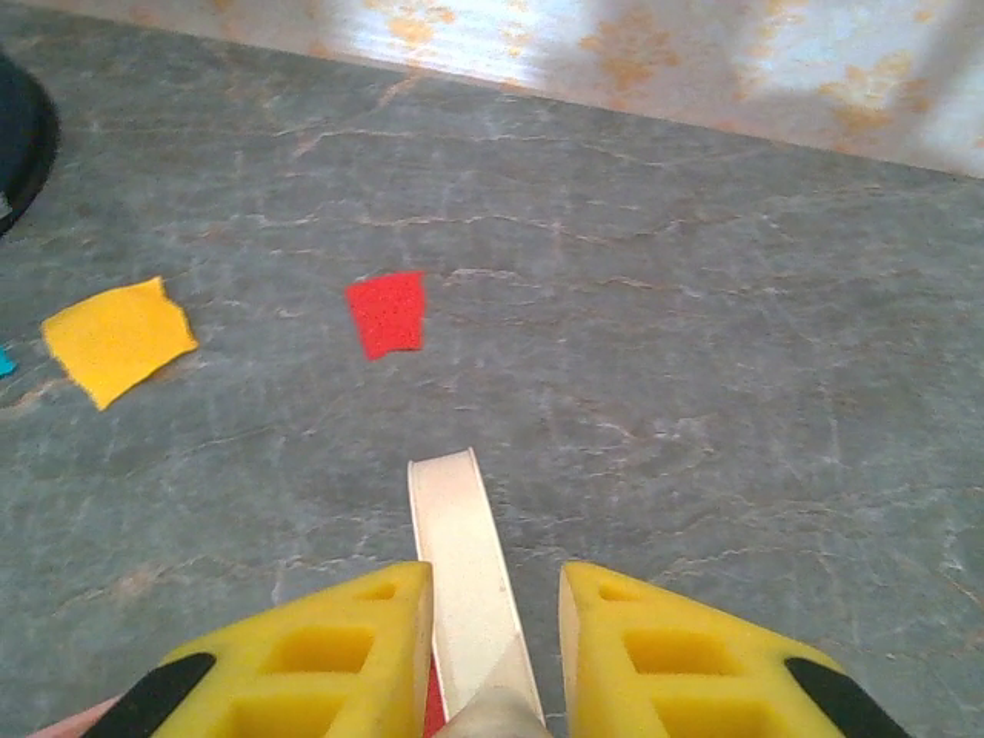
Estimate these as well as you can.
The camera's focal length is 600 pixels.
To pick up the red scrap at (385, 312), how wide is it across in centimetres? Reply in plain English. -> The red scrap at (385, 312) is approximately 3.6 cm in width.
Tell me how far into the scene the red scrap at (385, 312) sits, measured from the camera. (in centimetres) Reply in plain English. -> From the lens, the red scrap at (385, 312) is about 31.4 cm away.
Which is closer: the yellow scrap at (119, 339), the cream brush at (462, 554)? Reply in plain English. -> In the comparison between the yellow scrap at (119, 339) and the cream brush at (462, 554), the closer to the camera is the cream brush.
